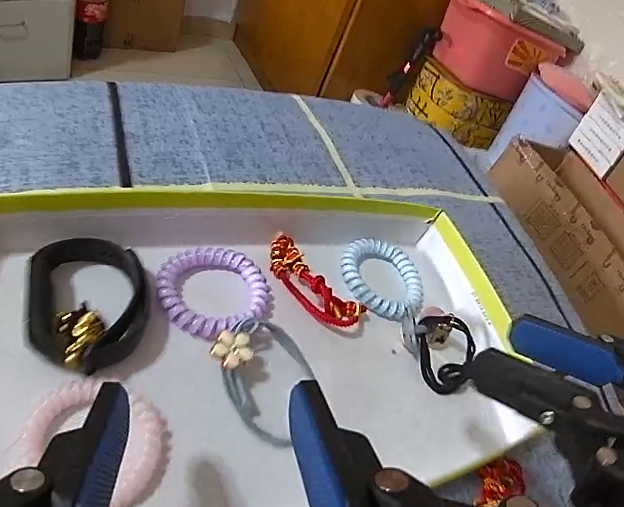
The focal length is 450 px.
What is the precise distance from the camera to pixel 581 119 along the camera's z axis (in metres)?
0.83

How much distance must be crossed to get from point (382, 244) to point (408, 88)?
0.97 m

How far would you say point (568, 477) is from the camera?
0.729ft

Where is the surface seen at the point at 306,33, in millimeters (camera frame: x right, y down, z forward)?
(10, -584, 1111)

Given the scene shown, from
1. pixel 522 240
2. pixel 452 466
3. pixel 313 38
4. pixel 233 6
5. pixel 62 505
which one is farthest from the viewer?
pixel 233 6

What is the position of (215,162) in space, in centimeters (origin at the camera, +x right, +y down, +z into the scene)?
(-5.9, -5.7, 27.4)

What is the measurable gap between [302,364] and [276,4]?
133.9cm

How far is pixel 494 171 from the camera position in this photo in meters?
0.75

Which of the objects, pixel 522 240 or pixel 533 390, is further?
pixel 522 240

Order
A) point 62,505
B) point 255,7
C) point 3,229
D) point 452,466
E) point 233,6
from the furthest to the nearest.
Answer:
point 233,6, point 255,7, point 452,466, point 3,229, point 62,505

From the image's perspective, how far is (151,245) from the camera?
0.686 feet

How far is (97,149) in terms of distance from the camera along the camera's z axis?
24.5 centimetres

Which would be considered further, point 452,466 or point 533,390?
point 452,466

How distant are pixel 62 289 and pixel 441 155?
343 millimetres

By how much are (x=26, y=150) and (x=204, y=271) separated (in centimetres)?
13.4

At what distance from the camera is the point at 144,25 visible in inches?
51.38

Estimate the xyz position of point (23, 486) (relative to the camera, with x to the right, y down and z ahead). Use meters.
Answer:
(-0.050, 0.042, 0.061)

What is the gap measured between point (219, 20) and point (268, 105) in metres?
1.52

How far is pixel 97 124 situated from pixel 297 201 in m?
0.14

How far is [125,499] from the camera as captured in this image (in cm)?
13.2

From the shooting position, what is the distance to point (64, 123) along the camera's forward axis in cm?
25.0

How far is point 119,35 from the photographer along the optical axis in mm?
1288

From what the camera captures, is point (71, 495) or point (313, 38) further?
point (313, 38)
